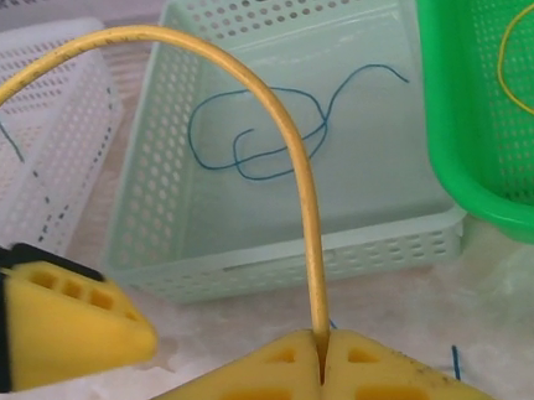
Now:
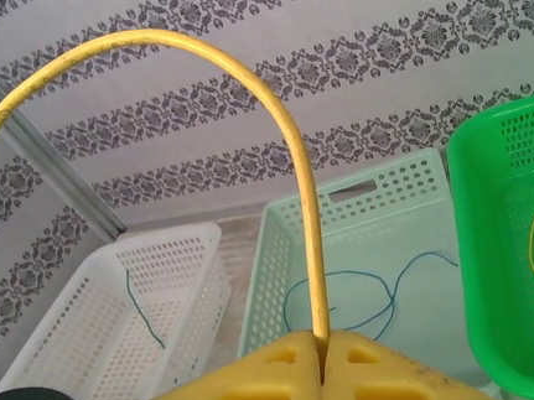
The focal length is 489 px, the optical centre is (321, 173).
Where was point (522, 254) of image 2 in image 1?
[489, 68]
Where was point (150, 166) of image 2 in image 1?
out of view
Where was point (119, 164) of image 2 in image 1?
out of view
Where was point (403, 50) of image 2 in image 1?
out of view
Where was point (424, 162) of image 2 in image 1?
out of view
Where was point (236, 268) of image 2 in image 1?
[131, 85]
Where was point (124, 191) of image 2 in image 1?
out of view
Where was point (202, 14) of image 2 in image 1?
out of view
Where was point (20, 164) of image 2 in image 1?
out of view
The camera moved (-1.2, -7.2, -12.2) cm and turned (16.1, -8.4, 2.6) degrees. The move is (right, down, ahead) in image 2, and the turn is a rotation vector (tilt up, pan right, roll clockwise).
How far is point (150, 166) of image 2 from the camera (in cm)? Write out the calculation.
Same point in image 1: out of view, so can't triangulate
Depth by eye ~ 89.6 cm
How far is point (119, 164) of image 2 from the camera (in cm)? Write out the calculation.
Same point in image 1: out of view, so can't triangulate
Depth by eye ~ 91.2 cm
